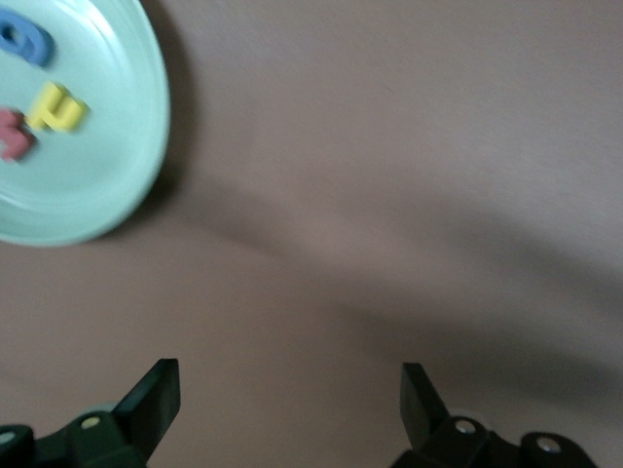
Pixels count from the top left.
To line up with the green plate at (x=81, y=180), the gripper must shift left.
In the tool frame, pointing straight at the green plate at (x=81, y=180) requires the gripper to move up.
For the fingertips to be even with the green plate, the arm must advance 103 millimetres.
